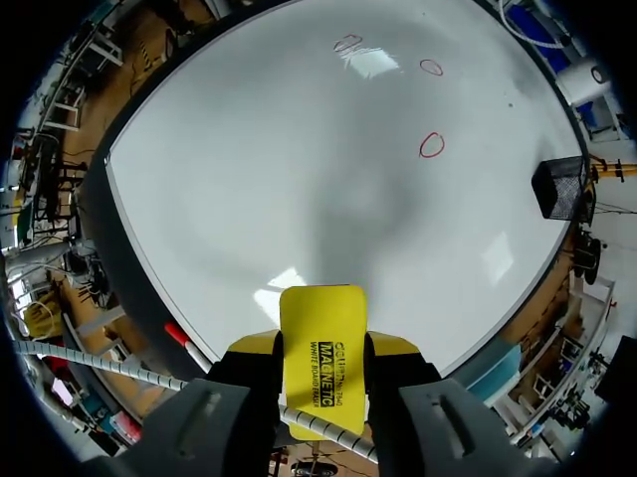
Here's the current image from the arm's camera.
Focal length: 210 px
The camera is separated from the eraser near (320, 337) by 9.7 cm.
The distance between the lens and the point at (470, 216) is 18.9 cm.
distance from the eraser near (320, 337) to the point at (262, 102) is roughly 21.8 cm
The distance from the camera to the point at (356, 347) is 9.5 cm.
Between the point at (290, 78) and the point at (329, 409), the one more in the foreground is the point at (329, 409).
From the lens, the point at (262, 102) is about 17.6 cm away.
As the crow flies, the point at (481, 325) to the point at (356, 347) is 23.2 cm.
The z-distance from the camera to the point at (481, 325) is 20.7 cm.
